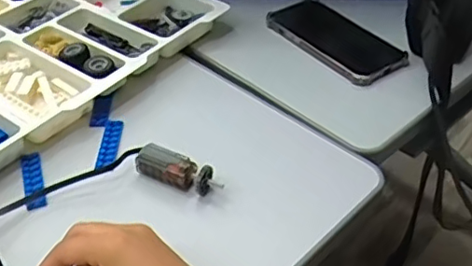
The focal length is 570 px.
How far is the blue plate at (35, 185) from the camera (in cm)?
48.4
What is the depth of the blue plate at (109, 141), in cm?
51.8
